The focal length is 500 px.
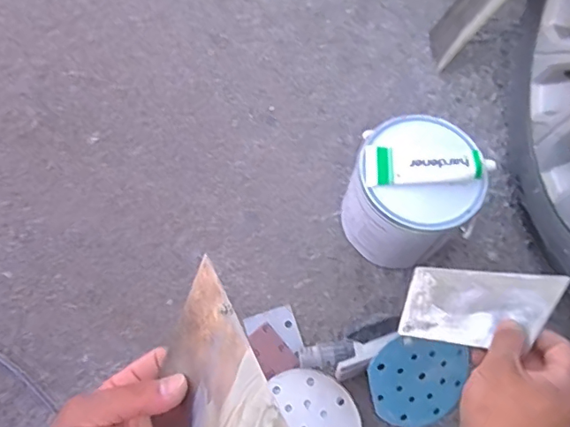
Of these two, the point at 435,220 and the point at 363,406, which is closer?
the point at 435,220

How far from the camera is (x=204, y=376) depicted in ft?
1.027

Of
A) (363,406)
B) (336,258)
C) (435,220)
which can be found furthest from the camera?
(336,258)

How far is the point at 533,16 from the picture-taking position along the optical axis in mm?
723

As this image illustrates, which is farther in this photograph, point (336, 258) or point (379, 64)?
point (379, 64)

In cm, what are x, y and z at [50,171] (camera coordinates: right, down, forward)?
(-36.6, -6.6, 78.7)

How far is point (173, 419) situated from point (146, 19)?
0.788 metres

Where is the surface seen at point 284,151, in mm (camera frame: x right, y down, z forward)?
(-1, -100, 806)

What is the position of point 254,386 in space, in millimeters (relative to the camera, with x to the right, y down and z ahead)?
(-17, 96, 277)

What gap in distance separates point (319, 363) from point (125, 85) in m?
0.562

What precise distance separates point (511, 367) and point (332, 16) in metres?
0.719

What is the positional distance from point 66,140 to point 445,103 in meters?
0.625

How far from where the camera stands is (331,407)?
2.122ft

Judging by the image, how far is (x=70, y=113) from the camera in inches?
32.38

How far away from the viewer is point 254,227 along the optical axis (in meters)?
0.755

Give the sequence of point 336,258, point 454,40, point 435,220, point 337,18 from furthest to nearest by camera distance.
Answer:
point 337,18, point 454,40, point 336,258, point 435,220

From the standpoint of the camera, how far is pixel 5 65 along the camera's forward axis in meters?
0.875

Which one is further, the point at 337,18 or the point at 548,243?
the point at 337,18

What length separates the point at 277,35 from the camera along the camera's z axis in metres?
0.896

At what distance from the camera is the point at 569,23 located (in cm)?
67.5

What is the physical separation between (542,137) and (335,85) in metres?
0.335

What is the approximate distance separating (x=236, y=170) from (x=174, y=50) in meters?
0.275

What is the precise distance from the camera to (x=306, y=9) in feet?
3.005
